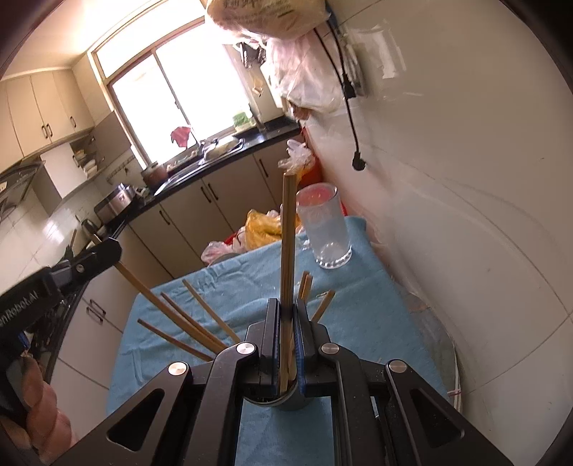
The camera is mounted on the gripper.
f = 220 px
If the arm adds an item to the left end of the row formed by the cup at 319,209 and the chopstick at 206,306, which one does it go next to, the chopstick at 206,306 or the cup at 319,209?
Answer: the chopstick
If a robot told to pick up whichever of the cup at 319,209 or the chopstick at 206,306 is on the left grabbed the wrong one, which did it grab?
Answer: the cup
